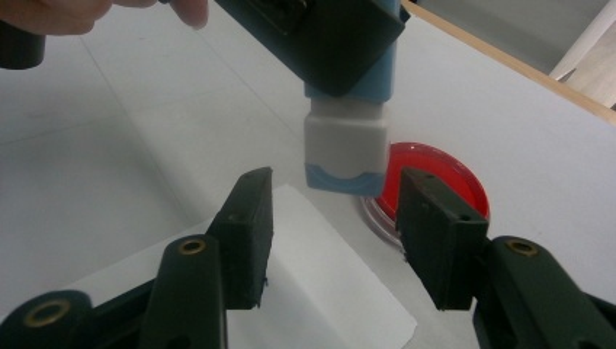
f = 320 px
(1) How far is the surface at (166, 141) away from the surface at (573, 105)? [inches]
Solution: roughly 15.4in
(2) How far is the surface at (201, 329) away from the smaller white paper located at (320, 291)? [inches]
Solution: roughly 4.4in
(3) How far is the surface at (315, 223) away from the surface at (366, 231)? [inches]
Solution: roughly 1.2in
